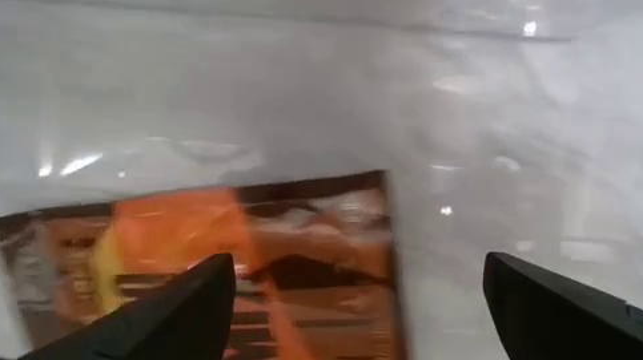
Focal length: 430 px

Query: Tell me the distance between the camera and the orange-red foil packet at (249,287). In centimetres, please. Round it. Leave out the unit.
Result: 14
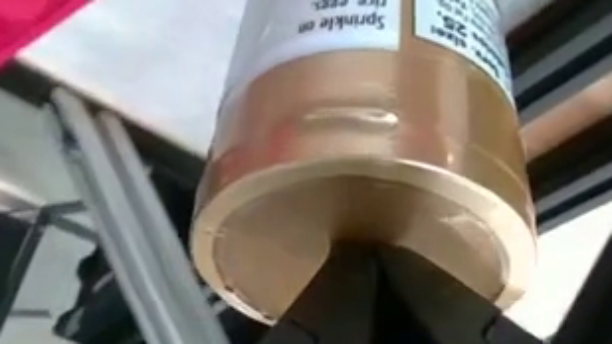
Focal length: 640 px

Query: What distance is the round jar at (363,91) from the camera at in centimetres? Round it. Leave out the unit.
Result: 10
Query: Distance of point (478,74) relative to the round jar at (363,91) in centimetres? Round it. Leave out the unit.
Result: 2
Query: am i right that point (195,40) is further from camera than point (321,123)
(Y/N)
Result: Y.
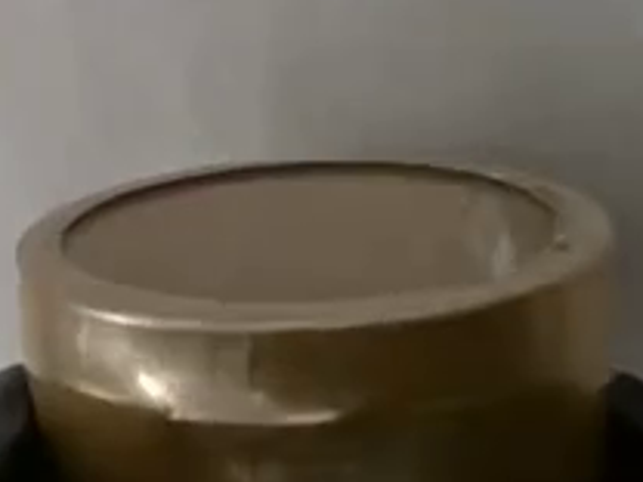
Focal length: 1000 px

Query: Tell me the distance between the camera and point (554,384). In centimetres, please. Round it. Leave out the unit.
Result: 9
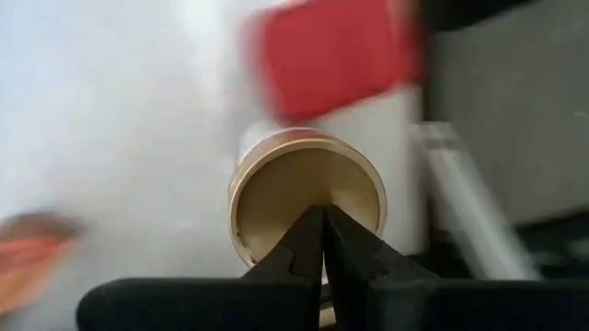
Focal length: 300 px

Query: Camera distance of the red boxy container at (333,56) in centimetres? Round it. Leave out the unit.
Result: 18
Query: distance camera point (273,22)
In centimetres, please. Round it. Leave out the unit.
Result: 18
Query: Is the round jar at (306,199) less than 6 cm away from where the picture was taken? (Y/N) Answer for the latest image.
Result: N.
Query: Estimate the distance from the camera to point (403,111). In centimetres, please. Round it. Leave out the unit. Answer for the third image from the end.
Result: 9
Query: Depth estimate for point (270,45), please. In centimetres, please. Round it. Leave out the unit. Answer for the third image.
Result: 14
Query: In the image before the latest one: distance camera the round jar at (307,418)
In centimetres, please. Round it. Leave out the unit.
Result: 8
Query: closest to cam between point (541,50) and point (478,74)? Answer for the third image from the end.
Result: point (478,74)
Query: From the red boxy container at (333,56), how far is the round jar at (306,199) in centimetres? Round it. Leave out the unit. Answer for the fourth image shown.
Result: 11
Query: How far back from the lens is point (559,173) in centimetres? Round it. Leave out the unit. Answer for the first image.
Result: 12
